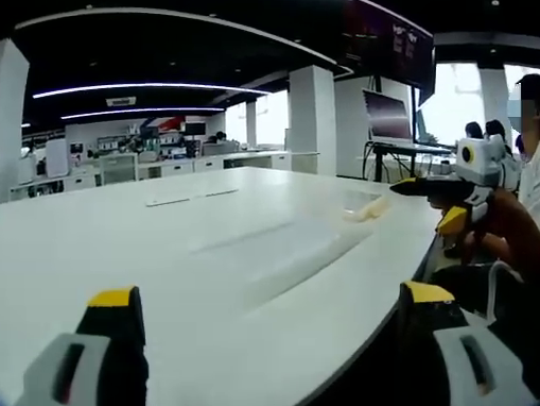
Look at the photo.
Input: The spot at pixel (x=143, y=286) is how far from the spot at pixel (x=201, y=115)? In inches, please. Leave out the unit.
Output: 263.2
Input: Give an estimate of the distance between the spot at pixel (x=155, y=333) and the spot at pixel (x=355, y=90). In inches, please. Leave out the unit.
Output: 219.5
Input: What's the z-distance of the spot at pixel (x=280, y=236) from the camera? In inches, please. Leave out the unit.
Output: 14.1
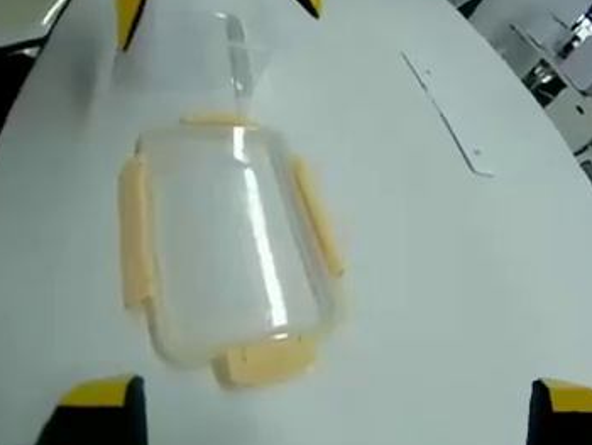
Input: The spot at pixel (x=56, y=129) is how far from the spot at pixel (x=122, y=349)? In inches, please. Leave out the unit.
Output: 8.1
Input: Give an estimate of the distance between the spot at pixel (x=46, y=205) and the spot at pixel (x=565, y=259). In inches, please. Leave out the unit.
Output: 26.2
Input: What's the z-distance of the spot at pixel (x=46, y=205) from the camera? In inches, please. Leave out the unit.
Output: 9.0
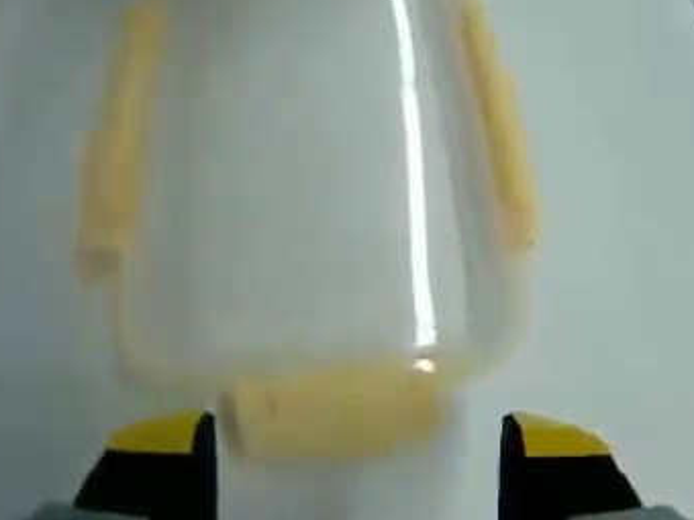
Input: The spot at pixel (x=574, y=398) is how far from the spot at pixel (x=311, y=223)? In inches, please. Leave out the unit.
Output: 4.9
Input: Give an estimate of the distance between the spot at pixel (x=494, y=235) and the spot at pixel (x=452, y=100). In inches, please. Leave out the unit.
Output: 2.3
Input: What's the z-distance of the spot at pixel (x=494, y=235) from the camera? In inches, please. Leave out the unit.
Output: 6.0
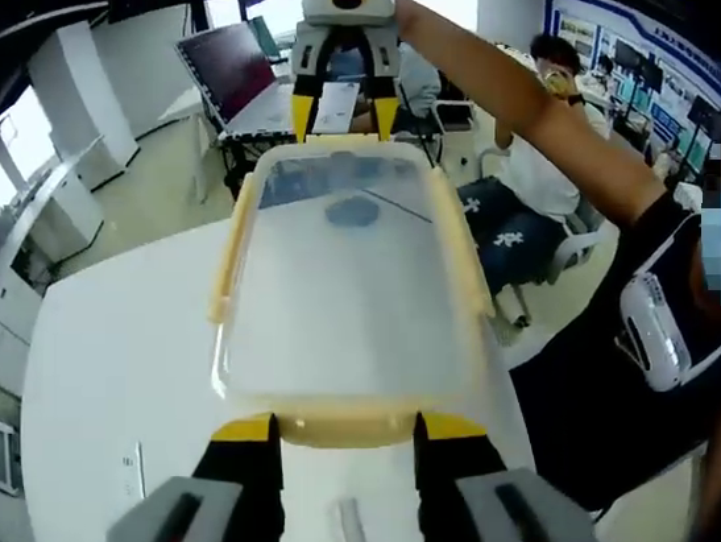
Input: The spot at pixel (x=158, y=177) is how far from the spot at pixel (x=190, y=210)? In inches, please. Leave out the unit.
Output: 40.1
Input: Give an estimate of the distance between the spot at pixel (x=164, y=289) and the spot at pixel (x=301, y=195). In inches, please. Leave out the unit.
Output: 16.3
Input: What's the z-distance of the spot at pixel (x=548, y=195) from the camera? In inches, please. Leave out the unit.
Output: 30.2
